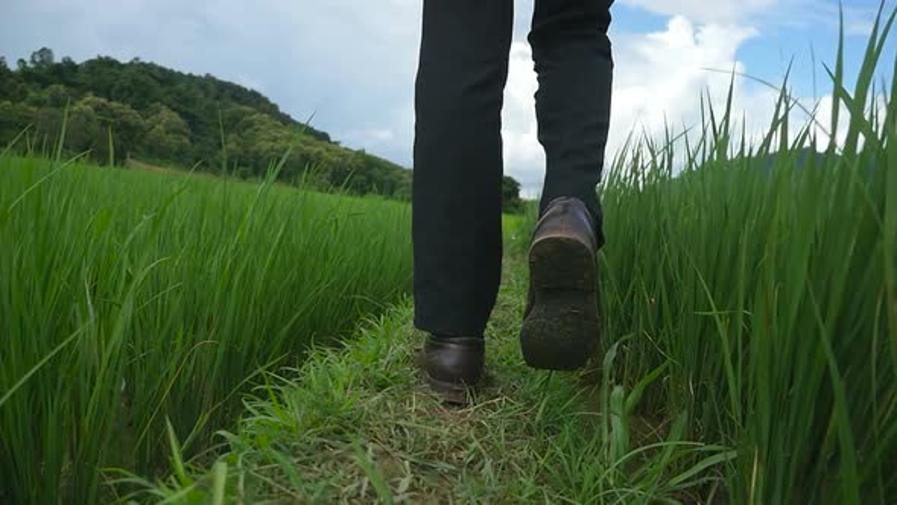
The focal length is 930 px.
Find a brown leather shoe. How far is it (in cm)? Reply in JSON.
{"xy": [561, 289], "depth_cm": 131.5}
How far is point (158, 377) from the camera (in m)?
1.256
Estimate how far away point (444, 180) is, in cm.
142.4
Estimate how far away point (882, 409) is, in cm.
94.1
